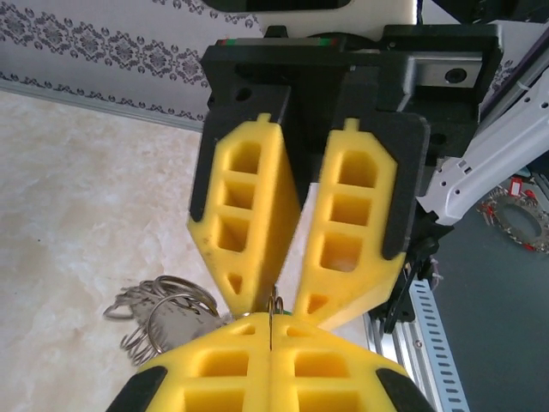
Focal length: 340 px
(1) Could you tell me how far apart the surface at <430, 170> and the surface at <33, 333> really are? Don't use digits.
Solution: forty-two centimetres
(2) the camera and the surface at <434, 133> less than 20 centimetres apart?
Solution: yes
(3) Could you estimate how much farther the surface at <213, 173> is from the camera than the surface at <296, 351>? Don't use digits.
Solution: four centimetres
(4) Say which is nearer to the lens: the surface at <430, 170> or the surface at <448, 227>.
Solution: the surface at <430, 170>
